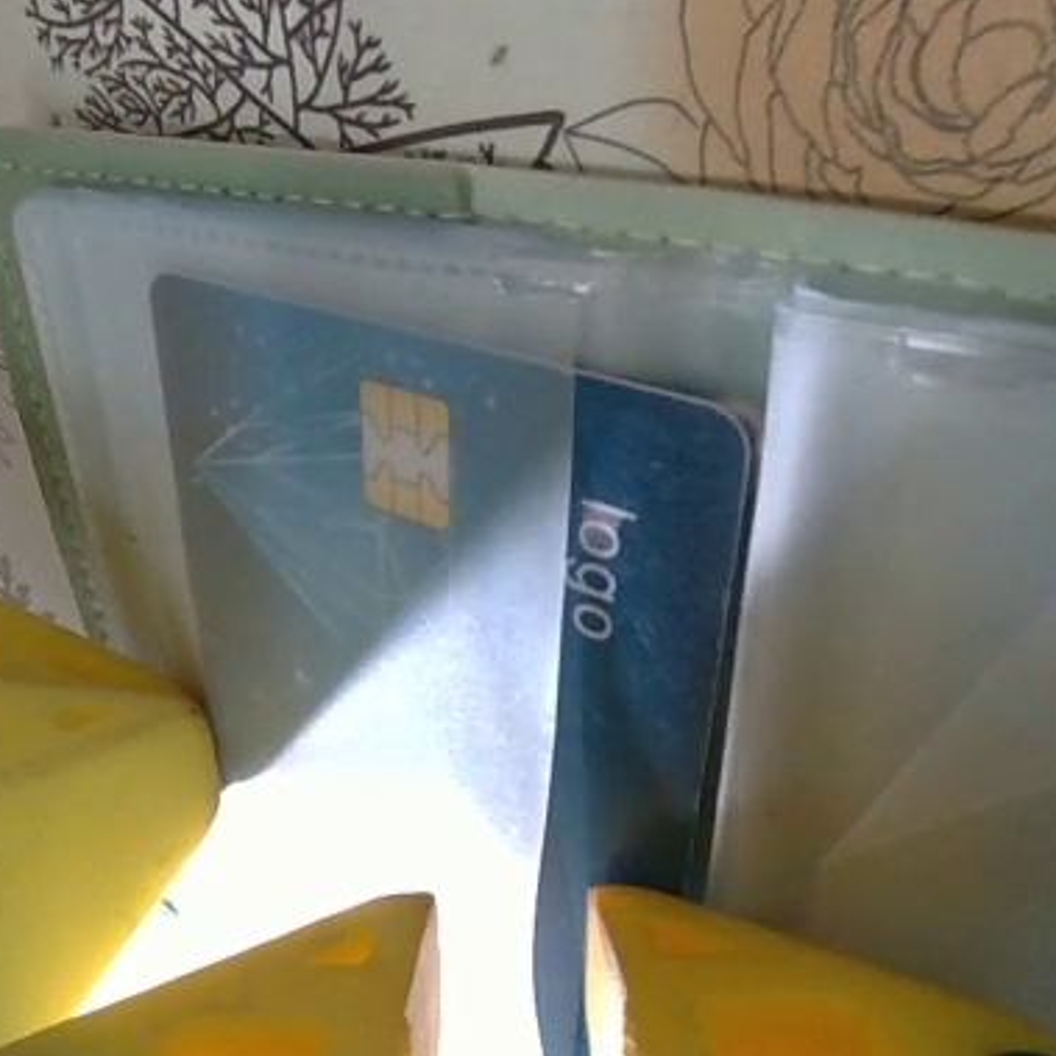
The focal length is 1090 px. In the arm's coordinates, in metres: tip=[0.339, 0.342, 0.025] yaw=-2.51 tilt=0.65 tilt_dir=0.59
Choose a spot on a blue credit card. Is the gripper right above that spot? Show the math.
Blue credit card: at (664, 458)
Going straight down, the gripper lands at: (569, 885)
Error right in the picture ≈ 0.008 m
Error up in the picture ≈ 0.044 m
Picture right, in the arm's axes = (cos(yaw), sin(yaw)) = (cos(-2.51), sin(-2.51)) = (-0.807, -0.590)
Picture up, in the arm's axes = (-sin(yaw), cos(yaw)) = (0.590, -0.807)
Move = error right · picture right + error up · picture up = 0.008 · (-0.807, -0.590) + 0.044 · (0.590, -0.807) = (0.020, -0.040) m
New position = tip + move = (0.339, 0.342) + (0.020, -0.040) = (0.359, 0.302) m
Length of the move = √(0.020² + (-0.040)²) = 0.045 m
Lined up (within 0.02 m)? 0.045 ≥ 0.02, so no
